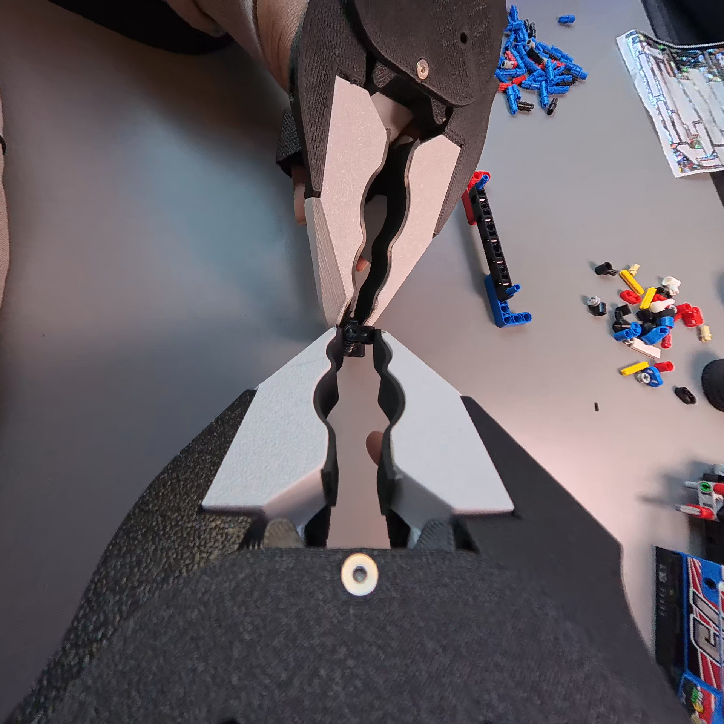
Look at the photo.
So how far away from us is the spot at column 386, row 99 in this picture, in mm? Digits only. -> 135
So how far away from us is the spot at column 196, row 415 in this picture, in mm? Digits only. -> 161
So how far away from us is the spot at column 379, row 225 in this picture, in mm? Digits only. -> 171
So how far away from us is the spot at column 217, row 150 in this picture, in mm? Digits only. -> 195
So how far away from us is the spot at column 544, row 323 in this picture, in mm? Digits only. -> 221
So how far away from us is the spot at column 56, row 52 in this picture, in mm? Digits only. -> 186
